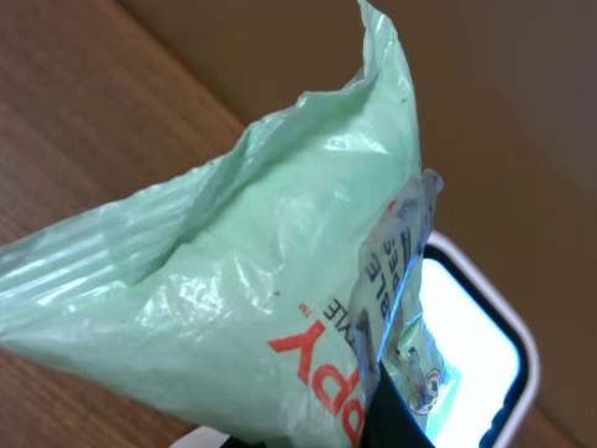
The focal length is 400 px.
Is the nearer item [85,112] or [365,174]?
[365,174]

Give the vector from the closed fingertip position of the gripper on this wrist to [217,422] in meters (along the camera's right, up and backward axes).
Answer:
(-0.021, 0.003, 0.029)

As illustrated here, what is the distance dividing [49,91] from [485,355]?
0.799 feet

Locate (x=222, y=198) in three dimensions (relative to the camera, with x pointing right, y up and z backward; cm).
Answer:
(-1.4, 0.5, -7.9)

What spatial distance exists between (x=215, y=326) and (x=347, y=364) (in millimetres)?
24

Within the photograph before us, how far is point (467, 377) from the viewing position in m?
0.153

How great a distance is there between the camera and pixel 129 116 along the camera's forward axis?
232mm

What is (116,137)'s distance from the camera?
0.222 meters

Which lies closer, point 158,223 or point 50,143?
point 158,223

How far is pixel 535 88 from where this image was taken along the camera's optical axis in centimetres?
17.0

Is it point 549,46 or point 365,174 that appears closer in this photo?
point 365,174

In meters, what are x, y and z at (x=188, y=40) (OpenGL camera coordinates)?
(-0.068, 0.115, -0.258)

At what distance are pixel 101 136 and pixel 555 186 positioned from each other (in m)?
0.233

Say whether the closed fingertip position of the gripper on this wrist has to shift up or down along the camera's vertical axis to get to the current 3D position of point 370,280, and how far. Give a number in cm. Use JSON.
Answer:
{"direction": "up", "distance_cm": 2.3}

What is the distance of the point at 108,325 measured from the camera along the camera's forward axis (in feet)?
0.212

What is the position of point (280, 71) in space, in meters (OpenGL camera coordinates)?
(-0.010, 0.089, -0.236)

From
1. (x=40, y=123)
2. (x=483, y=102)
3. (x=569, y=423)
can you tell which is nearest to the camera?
(x=483, y=102)

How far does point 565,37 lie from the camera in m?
0.153

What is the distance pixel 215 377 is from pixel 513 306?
234mm

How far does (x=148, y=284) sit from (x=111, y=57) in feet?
0.725

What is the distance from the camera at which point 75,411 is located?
160 millimetres

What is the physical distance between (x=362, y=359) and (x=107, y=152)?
19.0 cm

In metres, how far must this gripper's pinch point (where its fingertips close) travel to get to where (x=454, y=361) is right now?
0.082

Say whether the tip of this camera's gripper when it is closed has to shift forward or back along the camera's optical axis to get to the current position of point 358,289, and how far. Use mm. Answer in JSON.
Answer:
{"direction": "back", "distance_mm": 17}

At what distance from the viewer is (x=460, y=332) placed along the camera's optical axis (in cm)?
15.8

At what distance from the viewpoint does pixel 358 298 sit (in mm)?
77

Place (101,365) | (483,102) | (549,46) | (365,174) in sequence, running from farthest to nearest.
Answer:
(483,102), (549,46), (365,174), (101,365)
